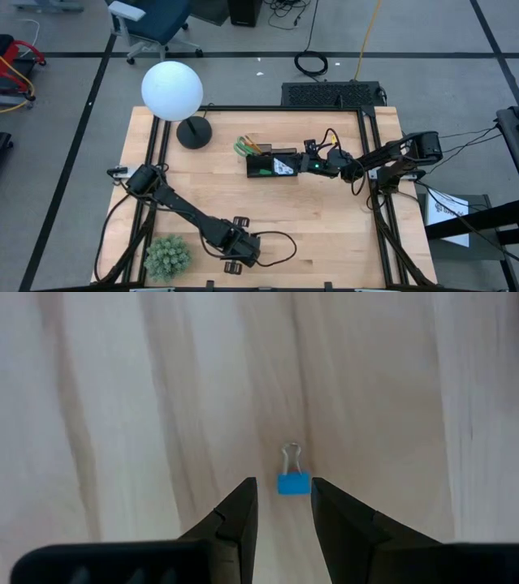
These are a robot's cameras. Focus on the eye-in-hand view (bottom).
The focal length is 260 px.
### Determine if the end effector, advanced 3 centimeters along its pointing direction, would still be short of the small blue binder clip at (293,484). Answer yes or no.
No.

